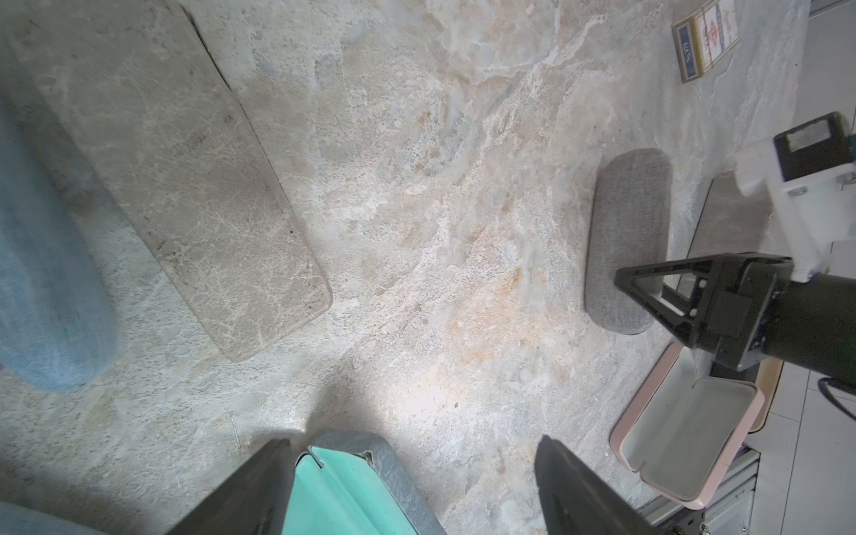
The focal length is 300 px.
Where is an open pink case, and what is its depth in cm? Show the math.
Position in the image: (685, 440)
Endpoints: (648, 485), (716, 377)
Span in pixels = sqrt((716 - 648)^2 + (485 - 377)^2) = 128 px
Physical span ≈ 15.9 cm
Distance from the camera = focal length * physical span / span in pixels = 300 * 15.9 / 128 = 37.3 cm
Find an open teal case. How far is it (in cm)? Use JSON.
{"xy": [342, 495], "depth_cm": 21.9}
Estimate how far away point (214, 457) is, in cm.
19.1
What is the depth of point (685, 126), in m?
0.348
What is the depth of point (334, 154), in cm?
19.9
